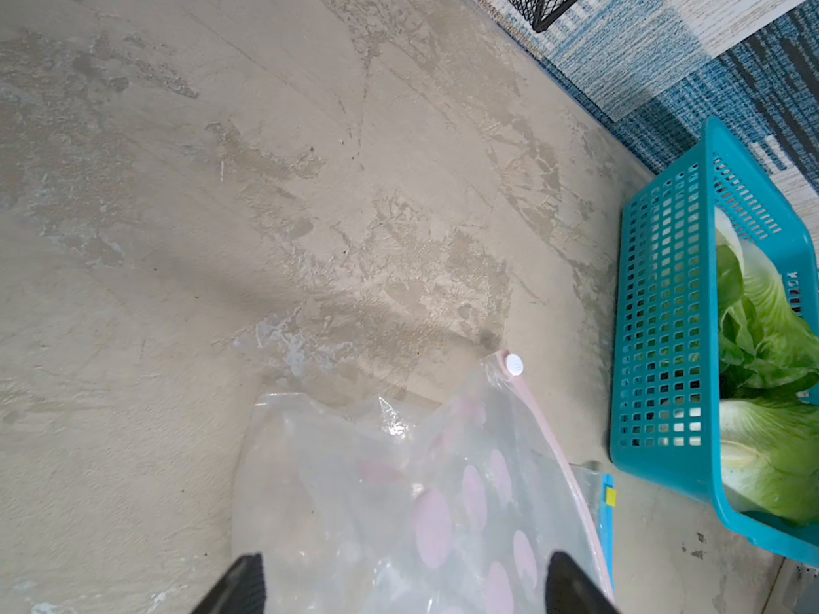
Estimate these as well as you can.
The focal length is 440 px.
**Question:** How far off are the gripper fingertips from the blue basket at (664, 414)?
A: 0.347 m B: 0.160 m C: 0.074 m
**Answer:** A

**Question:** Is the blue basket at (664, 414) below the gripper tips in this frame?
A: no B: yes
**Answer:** A

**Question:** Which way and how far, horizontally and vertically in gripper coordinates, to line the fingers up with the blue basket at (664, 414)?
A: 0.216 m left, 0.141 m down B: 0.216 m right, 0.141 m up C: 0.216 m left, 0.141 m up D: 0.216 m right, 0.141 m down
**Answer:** D

